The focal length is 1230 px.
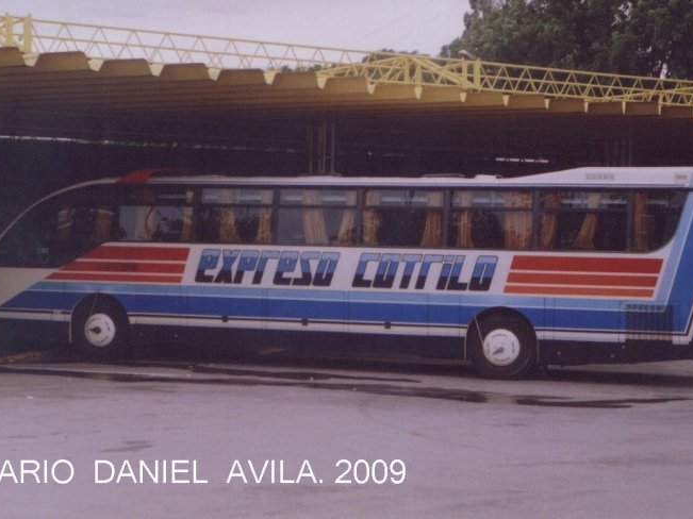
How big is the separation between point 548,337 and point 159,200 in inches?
247

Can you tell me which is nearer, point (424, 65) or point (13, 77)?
point (13, 77)

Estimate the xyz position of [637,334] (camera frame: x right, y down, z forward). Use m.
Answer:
(3.91, 1.01, 16.57)

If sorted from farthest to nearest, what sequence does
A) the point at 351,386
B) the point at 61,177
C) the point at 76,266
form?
1. the point at 61,177
2. the point at 76,266
3. the point at 351,386

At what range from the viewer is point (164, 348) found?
21.4m

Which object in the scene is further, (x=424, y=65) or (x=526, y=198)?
(x=424, y=65)

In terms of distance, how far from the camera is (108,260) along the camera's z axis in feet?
61.7

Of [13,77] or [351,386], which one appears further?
[13,77]

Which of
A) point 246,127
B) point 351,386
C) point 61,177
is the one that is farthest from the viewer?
point 61,177

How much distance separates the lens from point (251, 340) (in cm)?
1826

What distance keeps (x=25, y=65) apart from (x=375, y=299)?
235 inches

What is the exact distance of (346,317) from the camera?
17829 mm

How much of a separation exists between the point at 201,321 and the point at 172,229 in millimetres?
1499

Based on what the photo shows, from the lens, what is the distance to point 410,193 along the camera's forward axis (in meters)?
17.7

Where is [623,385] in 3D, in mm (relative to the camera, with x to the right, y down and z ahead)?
(3800, 1732, 16916)

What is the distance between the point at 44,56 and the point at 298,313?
5.14m

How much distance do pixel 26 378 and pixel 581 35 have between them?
100 ft

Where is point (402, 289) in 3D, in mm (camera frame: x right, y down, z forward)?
(807, 434, 17615)

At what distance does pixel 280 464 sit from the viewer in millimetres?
9755

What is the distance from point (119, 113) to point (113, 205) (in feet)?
19.2

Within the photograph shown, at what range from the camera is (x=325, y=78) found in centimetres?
1989

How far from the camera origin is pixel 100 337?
18.8 metres

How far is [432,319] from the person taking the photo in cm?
1745
